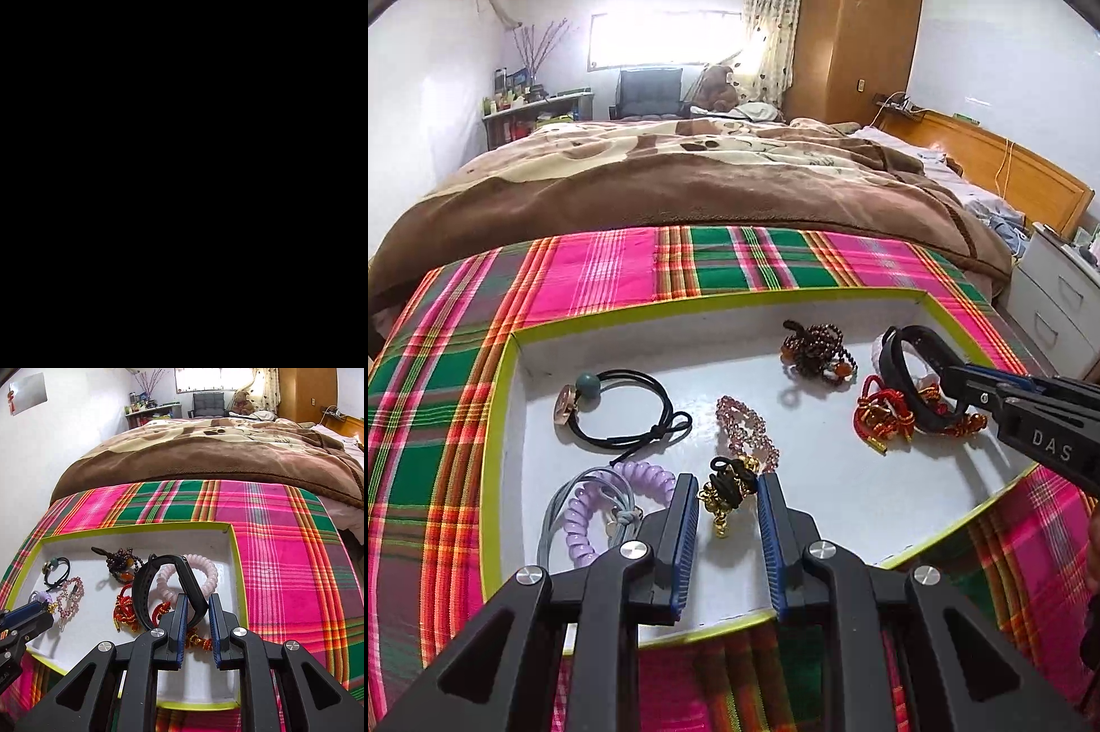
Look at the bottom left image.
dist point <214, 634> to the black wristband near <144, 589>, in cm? Around 7.6 cm.
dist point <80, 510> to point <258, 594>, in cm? Around 33.5 cm.
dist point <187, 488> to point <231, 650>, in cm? Around 25.0 cm.
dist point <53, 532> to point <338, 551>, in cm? Around 46.5 cm.
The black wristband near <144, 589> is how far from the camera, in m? Depth: 0.137 m.
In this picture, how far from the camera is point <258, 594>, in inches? Somewhere near 5.4 in.
